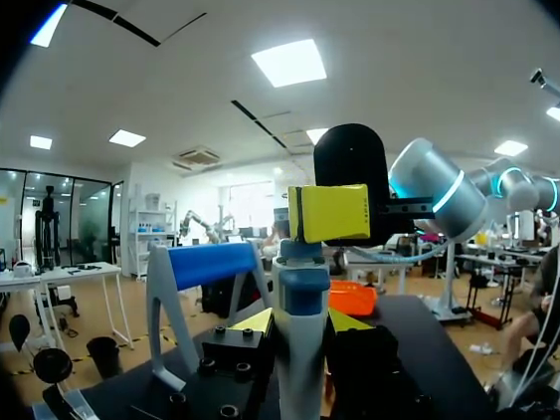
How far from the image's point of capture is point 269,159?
4.528 m

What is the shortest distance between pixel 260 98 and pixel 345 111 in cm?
116.0

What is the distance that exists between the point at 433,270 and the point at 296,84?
4.726 m

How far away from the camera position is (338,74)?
182.9 cm

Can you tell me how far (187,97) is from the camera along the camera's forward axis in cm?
215.0

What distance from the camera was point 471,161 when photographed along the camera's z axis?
120.23 inches

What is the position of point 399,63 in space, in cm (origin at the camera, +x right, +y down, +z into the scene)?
(110.4, -148.8, 145.1)

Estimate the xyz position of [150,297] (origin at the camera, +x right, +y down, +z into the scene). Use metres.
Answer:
(-0.205, 0.128, 0.264)

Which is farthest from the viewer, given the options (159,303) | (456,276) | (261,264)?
(456,276)

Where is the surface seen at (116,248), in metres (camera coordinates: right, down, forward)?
(-4.469, 0.888, 4.411)

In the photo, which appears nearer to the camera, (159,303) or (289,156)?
(159,303)

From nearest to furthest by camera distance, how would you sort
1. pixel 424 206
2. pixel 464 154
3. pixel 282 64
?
pixel 424 206, pixel 282 64, pixel 464 154

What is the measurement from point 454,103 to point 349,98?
1.410 metres

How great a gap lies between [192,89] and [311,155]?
9.070 feet

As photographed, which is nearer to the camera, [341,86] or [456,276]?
[341,86]

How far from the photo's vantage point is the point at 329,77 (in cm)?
190.0

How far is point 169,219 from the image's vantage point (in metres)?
4.758

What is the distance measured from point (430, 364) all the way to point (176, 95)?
296.8 centimetres

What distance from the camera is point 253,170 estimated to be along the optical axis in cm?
515.1

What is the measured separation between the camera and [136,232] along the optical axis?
3568 mm

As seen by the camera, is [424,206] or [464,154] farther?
[464,154]

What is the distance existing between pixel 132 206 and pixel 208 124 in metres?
2.650

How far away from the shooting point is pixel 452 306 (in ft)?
5.673
